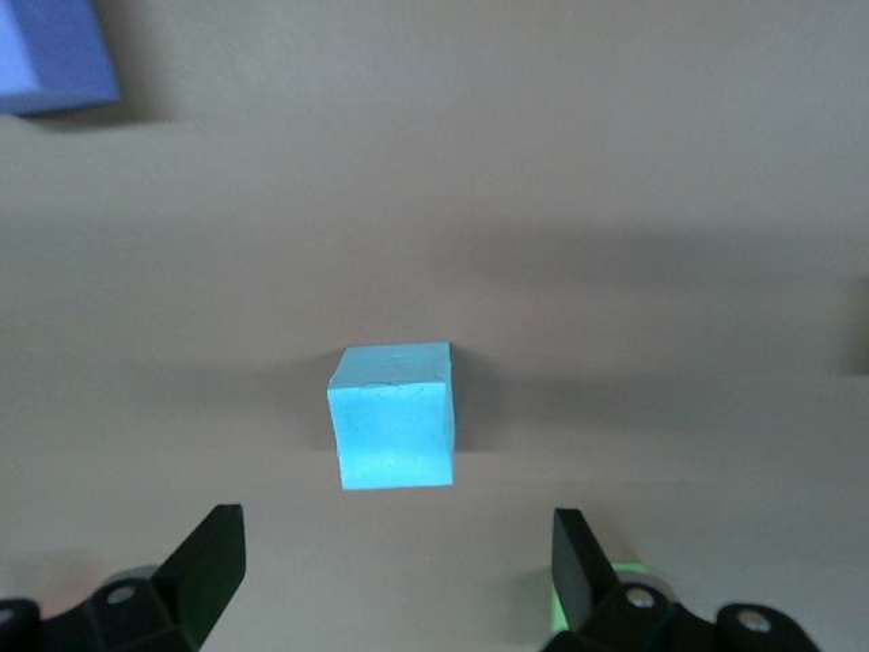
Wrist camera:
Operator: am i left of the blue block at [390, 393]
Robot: No.
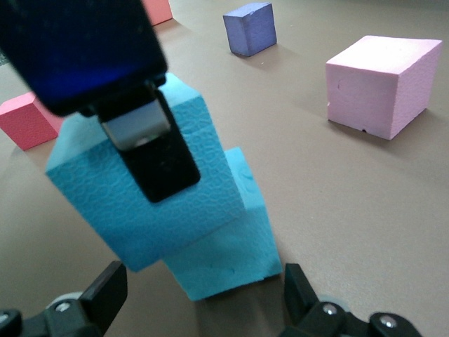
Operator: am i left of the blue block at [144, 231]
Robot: No.
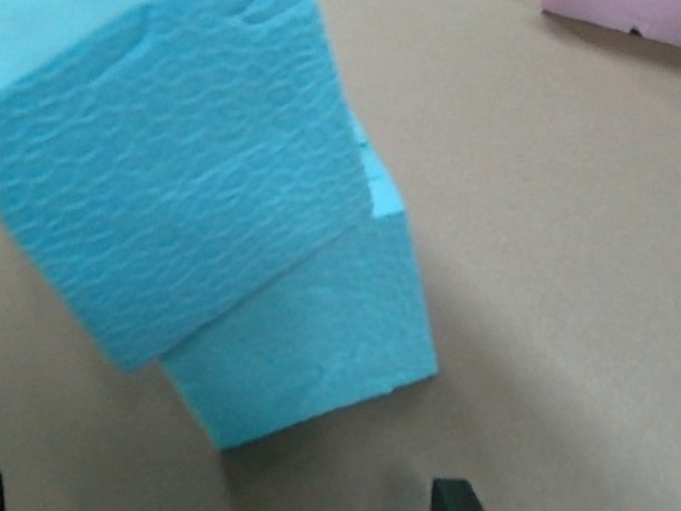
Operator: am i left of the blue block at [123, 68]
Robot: No.
